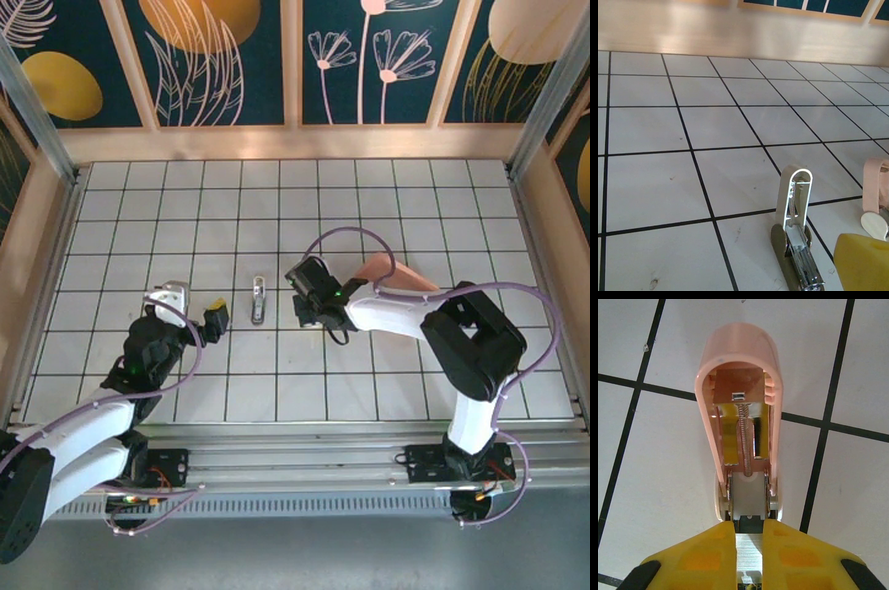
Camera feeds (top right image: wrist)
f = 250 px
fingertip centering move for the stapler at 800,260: right by 0.074 m; down by 0.099 m
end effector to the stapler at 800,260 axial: 0.079 m
